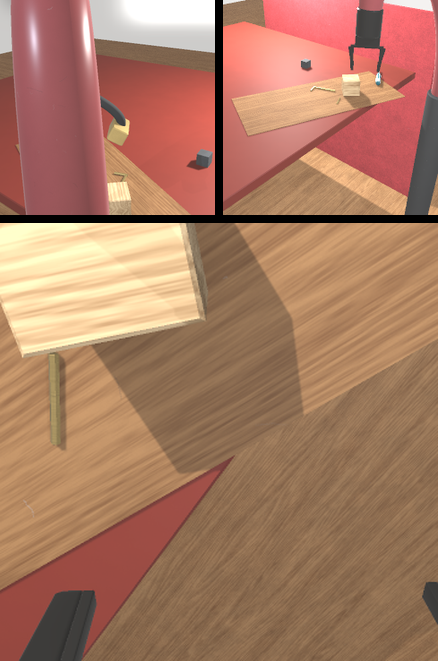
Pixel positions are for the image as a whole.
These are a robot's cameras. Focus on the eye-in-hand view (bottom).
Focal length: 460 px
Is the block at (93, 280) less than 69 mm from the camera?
nope
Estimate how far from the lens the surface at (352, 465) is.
Approximately 1127 mm.
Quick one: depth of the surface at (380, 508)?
That's 1186 mm.
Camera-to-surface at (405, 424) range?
1077 mm or so.
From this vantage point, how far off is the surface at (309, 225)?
About 164 mm.
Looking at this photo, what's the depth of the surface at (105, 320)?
Somewhere near 125 mm.
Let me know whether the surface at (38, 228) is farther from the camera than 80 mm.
yep
